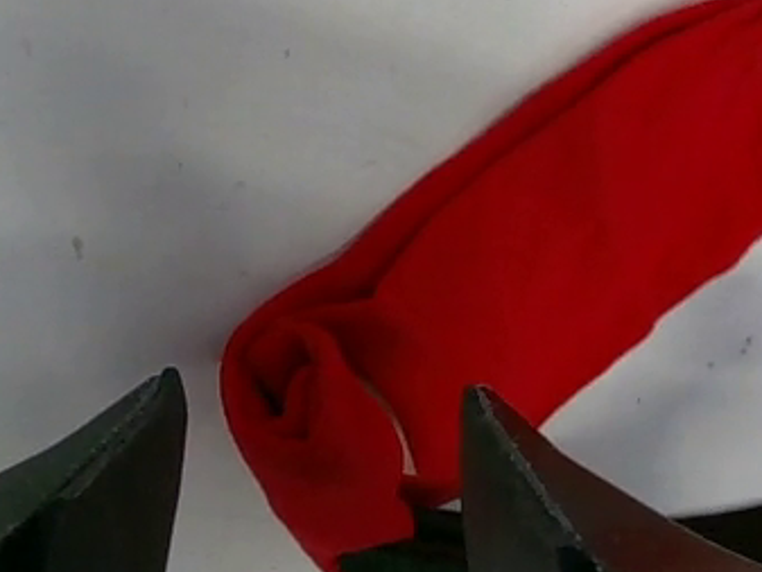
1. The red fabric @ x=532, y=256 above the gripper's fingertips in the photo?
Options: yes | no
yes
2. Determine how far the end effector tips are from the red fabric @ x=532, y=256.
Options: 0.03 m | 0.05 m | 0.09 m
0.09 m
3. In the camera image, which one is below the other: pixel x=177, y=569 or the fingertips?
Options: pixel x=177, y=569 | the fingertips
pixel x=177, y=569
